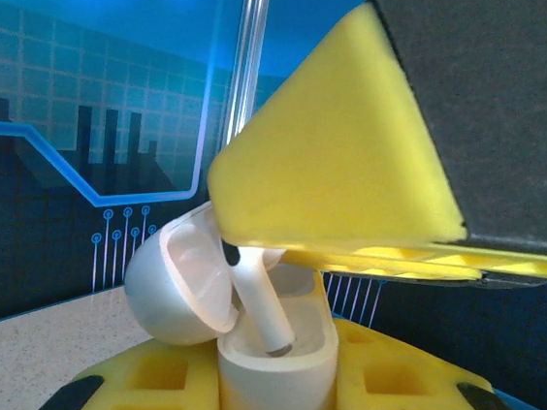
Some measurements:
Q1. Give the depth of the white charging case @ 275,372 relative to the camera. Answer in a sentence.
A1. The distance from the camera to the white charging case @ 275,372 is 56 mm.

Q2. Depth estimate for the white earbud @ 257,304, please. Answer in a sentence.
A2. From where the picture was taken, the white earbud @ 257,304 is about 63 mm away.

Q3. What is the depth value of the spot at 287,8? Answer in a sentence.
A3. The spot at 287,8 appears at a camera distance of 712 mm.

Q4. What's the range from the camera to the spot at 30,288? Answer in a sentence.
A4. The spot at 30,288 appears at a camera distance of 550 mm.

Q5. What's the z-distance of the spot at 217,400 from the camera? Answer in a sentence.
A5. In camera coordinates, the spot at 217,400 has a depth of 57 mm.

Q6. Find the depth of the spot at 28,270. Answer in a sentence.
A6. Measured from the camera, the spot at 28,270 is 543 mm away.

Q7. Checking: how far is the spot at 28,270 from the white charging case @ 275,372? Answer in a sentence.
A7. The spot at 28,270 and the white charging case @ 275,372 sit about 607 mm from each other.

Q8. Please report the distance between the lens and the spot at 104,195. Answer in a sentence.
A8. In this image, the depth of the spot at 104,195 is roughly 609 mm.

